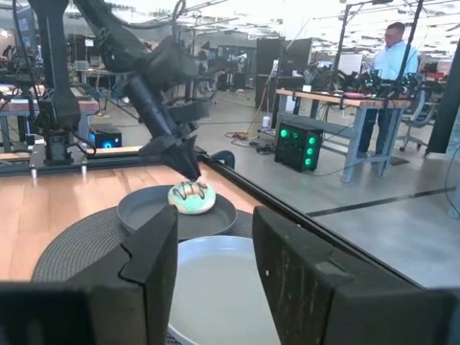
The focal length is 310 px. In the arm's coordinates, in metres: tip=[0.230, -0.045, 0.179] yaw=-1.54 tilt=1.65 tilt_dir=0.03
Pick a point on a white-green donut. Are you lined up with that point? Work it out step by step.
White-green donut: at (192, 198)
Where the gripper would land if lowered vertically: below the picture
Error right in the picture ~ 0.009 m
Error up in the picture ~ 0.391 m
Picture right, in the arm's axes = (cos(yaw), sin(yaw)) = (cos(-1.54), sin(-1.54)) = (0.031, -1.000)
Picture up, in the arm's axes = (-sin(yaw), cos(yaw)) = (1.000, 0.031)
Move = error right * picture right + error up * picture up = 0.009 * (0.031, -1.000) + 0.391 * (1.000, 0.031) = (0.391, 0.003) m
Goal = tip + move = (0.230, -0.045) + (0.391, 0.003) = (0.621, -0.042) m
Length of the move = sqrt(0.391**2 + 0.003**2) = 0.391 m
Lined up (within 0.02 m)? 0.391 >= 0.02, so no
